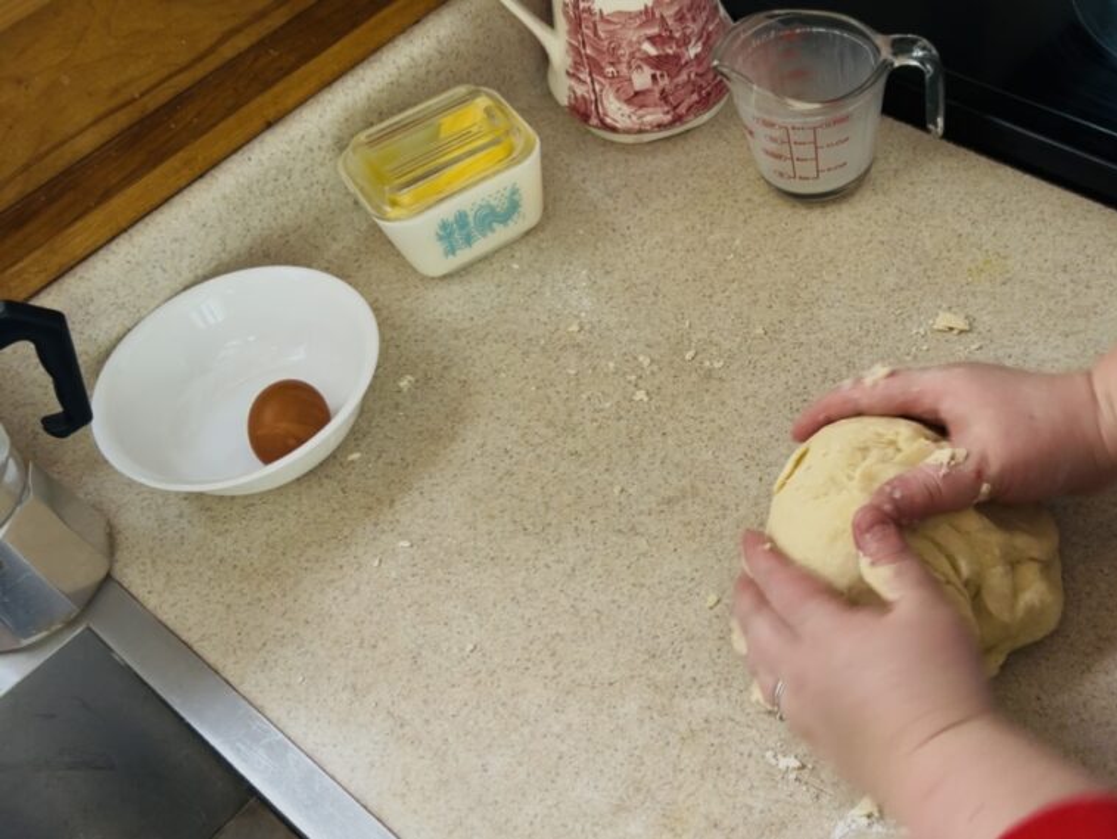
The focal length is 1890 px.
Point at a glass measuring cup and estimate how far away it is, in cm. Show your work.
Position in the image: (818, 95)
Edges: (731, 89), (942, 99)
Span in the image = sqrt((942 - 731)^2 + (99 - 89)^2) = 211 px
True span: about 12.5 cm
Distance from the camera = focal length * true span / span in the image = 1890 * 12.5 / 211 = 112.0 cm
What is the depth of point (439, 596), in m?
0.983
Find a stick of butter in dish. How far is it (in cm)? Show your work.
Position in the image: (448, 179)
Edges: (348, 186), (540, 168)
Span in the image = sqrt((540 - 348)^2 + (186 - 168)^2) = 193 px
True span: about 11.3 cm
Distance from the camera = focal length * true span / span in the image = 1890 * 11.3 / 193 = 110.7 cm
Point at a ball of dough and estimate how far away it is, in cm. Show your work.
Position in the image: (946, 543)
Edges: (787, 462), (1061, 606)
Span in the image = sqrt((1061 - 787)^2 + (606 - 462)^2) = 310 px
True span: about 15.1 cm
Distance from the camera = focal length * true span / span in the image = 1890 * 15.1 / 310 = 92.1 cm
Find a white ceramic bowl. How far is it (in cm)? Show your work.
Position in the image: (224, 375)
Edges: (100, 447), (369, 308)
Span in the image = sqrt((369 - 100)^2 + (447 - 308)^2) = 303 px
True span: about 17.2 cm
Distance from the camera = focal length * true span / span in the image = 1890 * 17.2 / 303 = 107.3 cm
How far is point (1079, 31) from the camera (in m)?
1.147
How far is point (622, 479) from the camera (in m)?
1.016
